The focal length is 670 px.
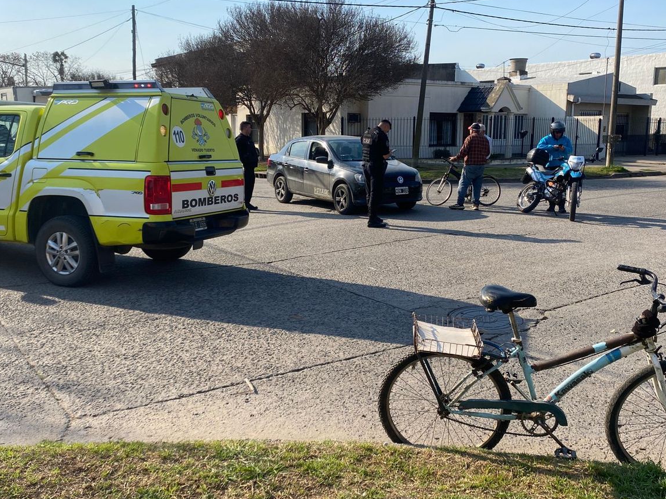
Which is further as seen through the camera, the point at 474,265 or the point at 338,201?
the point at 338,201

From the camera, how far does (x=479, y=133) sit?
1422cm

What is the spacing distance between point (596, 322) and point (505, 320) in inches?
33.4

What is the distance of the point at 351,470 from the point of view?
3469 millimetres

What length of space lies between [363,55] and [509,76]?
77.1 feet

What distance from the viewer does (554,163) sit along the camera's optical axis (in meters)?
14.0

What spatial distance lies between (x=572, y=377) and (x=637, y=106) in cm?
4165

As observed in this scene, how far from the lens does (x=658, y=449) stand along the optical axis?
12.5 feet

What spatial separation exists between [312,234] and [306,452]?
7913 mm

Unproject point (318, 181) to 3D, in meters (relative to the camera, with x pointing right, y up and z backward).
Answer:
(-0.32, 1.51, -14.81)

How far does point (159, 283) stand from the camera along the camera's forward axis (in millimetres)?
8121

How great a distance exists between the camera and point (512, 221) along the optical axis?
13.1 m

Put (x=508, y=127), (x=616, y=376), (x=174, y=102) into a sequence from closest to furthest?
(x=616, y=376), (x=174, y=102), (x=508, y=127)

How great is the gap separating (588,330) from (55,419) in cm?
459

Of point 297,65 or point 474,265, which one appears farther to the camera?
point 297,65

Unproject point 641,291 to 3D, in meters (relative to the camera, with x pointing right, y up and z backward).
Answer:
(3.48, -0.48, -7.61)

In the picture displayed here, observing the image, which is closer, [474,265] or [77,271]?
[77,271]

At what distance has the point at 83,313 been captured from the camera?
6.83 metres

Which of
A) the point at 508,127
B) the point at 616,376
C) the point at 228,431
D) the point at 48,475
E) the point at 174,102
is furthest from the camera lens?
the point at 508,127

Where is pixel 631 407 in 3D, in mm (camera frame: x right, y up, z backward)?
(1654, -879, -3748)

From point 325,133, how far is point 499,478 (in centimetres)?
2985

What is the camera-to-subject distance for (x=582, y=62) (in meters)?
48.2

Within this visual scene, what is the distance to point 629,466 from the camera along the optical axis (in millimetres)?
3547
